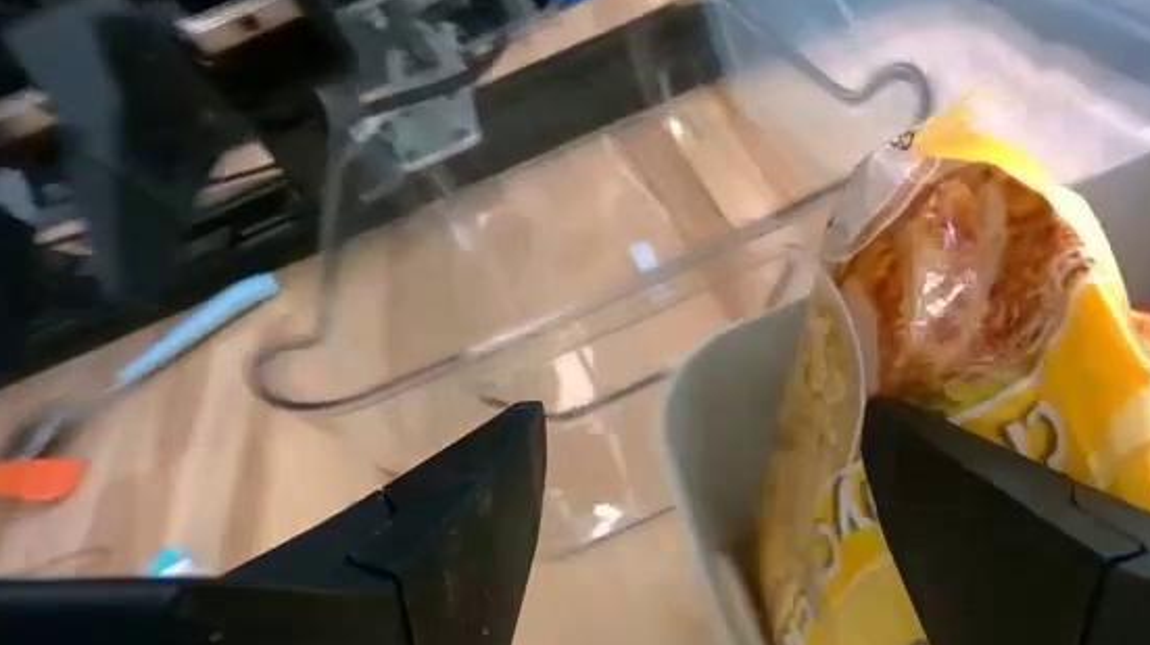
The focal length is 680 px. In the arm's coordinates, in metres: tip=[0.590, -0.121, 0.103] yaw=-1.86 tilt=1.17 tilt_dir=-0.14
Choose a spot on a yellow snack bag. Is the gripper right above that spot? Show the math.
Yellow snack bag: pixel (994, 347)
Spot straight below the gripper: (777, 555)
Offset right in the picture ≈ 0.041 m
Offset up in the picture ≈ 0.001 m
Picture right, in the arm's axes = (cos(yaw), sin(yaw)) = (cos(-1.86), sin(-1.86)) = (-0.285, -0.958)
Picture up, in the arm's axes = (-sin(yaw), cos(yaw)) = (0.958, -0.285)
Move = offset right · picture right + offset up · picture up = 0.041 · (-0.285, -0.958) + 0.001 · (0.958, -0.285) = (-0.011, -0.040) m
Target = tip + move = (0.590, -0.121) + (-0.011, -0.040) = (0.579, -0.161) m
Length of the move = √((-0.011)² + (-0.040)²) = 0.041 m
Lined up (within 0.02 m)? 0.041 ≥ 0.02, so no
